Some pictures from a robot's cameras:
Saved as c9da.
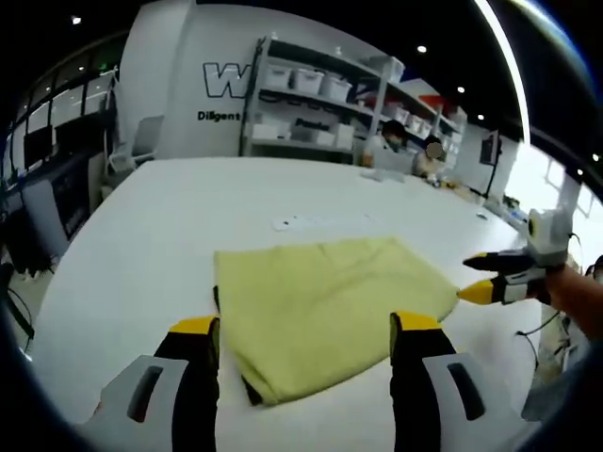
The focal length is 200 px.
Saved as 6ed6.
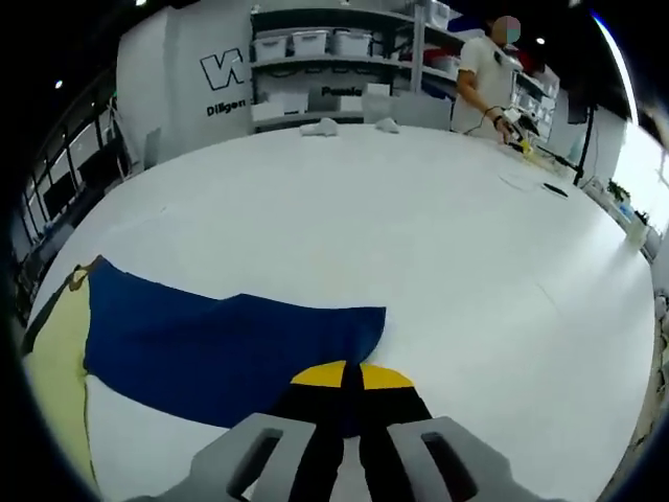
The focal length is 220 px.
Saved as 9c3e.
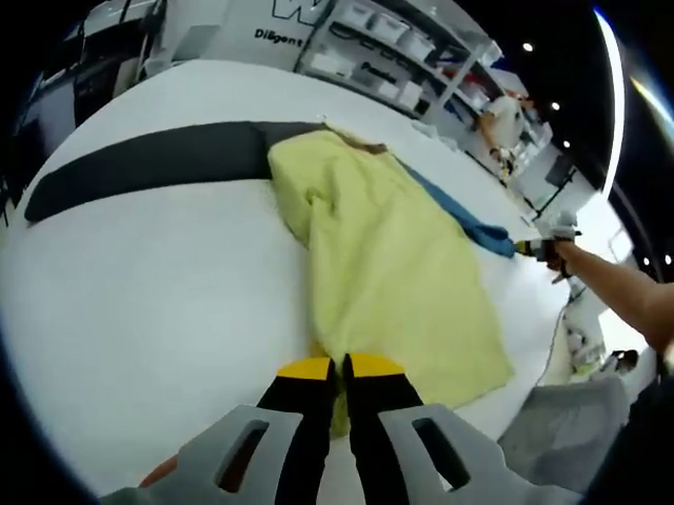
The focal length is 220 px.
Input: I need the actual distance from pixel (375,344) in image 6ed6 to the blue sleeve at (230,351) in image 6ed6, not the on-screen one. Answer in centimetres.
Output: 9.5 centimetres
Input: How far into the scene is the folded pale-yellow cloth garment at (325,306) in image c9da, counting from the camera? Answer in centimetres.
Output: 22.7 centimetres
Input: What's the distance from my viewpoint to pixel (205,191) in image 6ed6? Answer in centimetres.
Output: 32.1 centimetres
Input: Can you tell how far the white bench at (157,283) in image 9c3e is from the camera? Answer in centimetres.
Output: 10.6 centimetres
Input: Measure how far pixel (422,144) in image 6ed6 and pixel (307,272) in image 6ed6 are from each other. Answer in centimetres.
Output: 56.6 centimetres
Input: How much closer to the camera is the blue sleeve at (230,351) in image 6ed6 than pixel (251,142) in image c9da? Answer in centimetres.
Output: 163.4 centimetres
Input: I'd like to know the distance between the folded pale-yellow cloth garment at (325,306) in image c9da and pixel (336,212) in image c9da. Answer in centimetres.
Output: 30.3 centimetres
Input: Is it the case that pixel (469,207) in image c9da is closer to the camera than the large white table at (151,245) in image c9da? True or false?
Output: false
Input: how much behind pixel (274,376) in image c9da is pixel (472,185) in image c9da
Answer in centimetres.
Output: 322.1 centimetres
